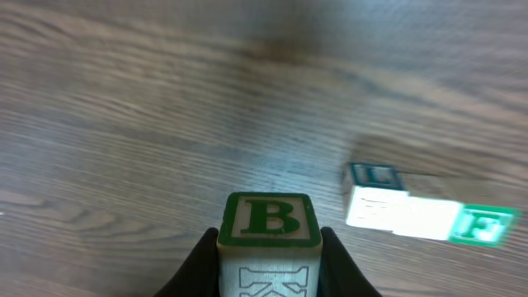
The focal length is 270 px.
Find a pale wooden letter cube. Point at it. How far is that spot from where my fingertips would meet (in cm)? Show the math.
Where the fingertips would meet: at (262, 243), depth ≈ 9.5 cm
Pale wooden letter cube: at (270, 242), depth ≈ 7.8 cm
Ahead = object depth - fingertip depth = 7.8 - 9.5 = -1.7 cm
Right of the fingertips ≈ 0.2 cm
Down from the fingertips ≈ -0.7 cm
Distance = sqrt(ahead^2 + right^2 + down^2) = sqrt((-1.7)^2 + 0.2^2 + (-0.7)^2) = 1.8 cm
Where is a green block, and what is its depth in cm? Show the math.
Position in the image: (270, 219)
Edges: (222, 218), (316, 221)
Span in the image = sqrt((316 - 222)^2 + (221 - 218)^2) = 94 px
Physical span ≈ 3.0 cm
Depth = focal length * physical span / span in the image = 270 * 3.0 / 94 = 8.6 cm
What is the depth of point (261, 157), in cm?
19.0
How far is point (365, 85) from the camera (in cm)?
15.9
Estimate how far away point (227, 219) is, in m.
0.088
